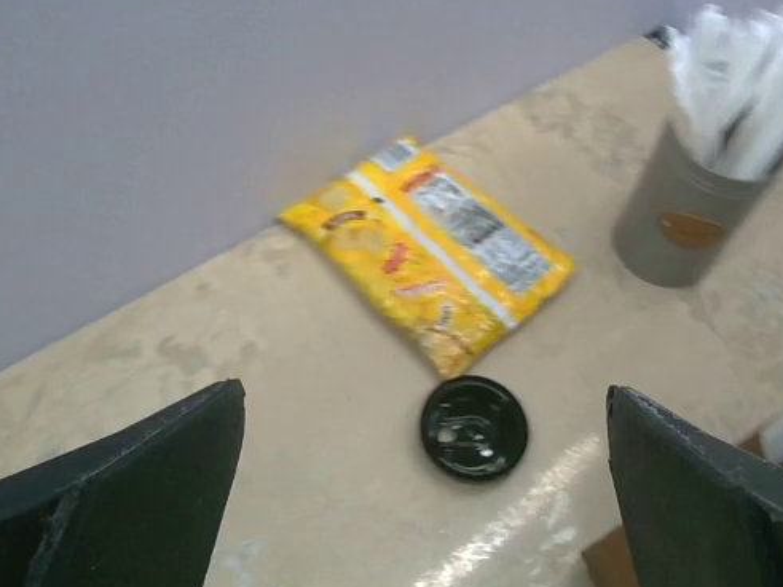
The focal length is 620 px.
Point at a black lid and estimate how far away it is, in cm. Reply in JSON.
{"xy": [472, 426], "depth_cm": 51.1}
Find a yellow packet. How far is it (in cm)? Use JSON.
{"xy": [444, 262], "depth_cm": 57.5}
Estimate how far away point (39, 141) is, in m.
0.406
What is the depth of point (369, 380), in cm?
53.5
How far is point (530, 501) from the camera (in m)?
0.493
